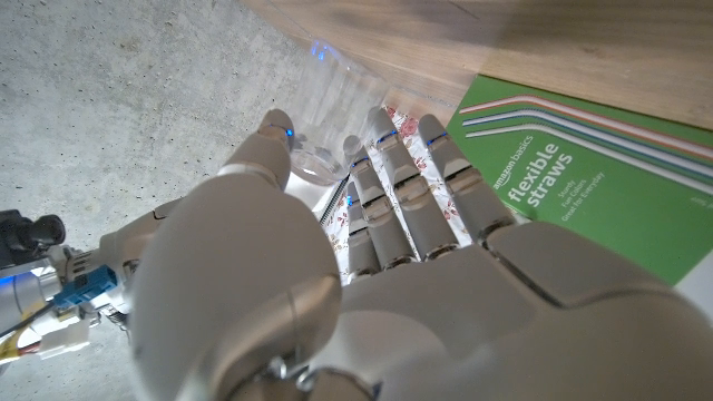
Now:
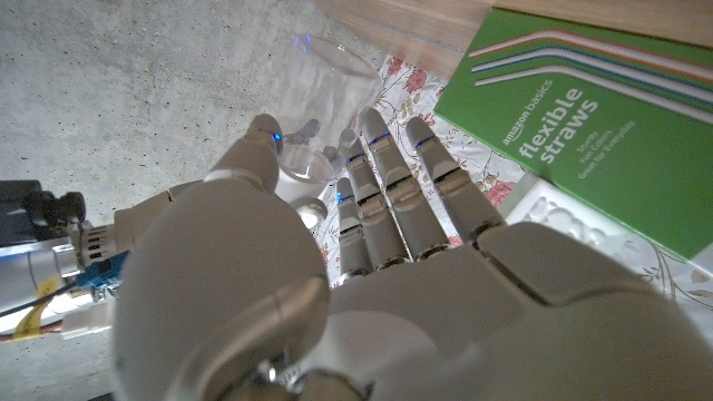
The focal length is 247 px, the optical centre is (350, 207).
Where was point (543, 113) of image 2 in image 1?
[526, 162]
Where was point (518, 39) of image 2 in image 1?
[501, 101]
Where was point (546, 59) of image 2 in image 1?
[526, 118]
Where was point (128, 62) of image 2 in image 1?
[139, 101]
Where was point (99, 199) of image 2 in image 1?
[88, 231]
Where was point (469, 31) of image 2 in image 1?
[457, 91]
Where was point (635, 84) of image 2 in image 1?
[601, 142]
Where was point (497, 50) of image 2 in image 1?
[484, 109]
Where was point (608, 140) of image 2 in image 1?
[584, 188]
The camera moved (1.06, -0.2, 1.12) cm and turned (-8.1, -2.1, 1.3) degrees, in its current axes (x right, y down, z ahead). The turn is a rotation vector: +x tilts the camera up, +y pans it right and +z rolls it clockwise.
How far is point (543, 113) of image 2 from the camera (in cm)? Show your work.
Match in image 1: (526, 162)
Lens distortion: small, but non-square pixels can throw off triangulation
Estimated depth ≈ 15.3 cm
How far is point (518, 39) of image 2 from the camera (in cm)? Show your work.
Match in image 1: (501, 101)
Lens distortion: small, but non-square pixels can throw off triangulation
Estimated depth ≈ 16.4 cm
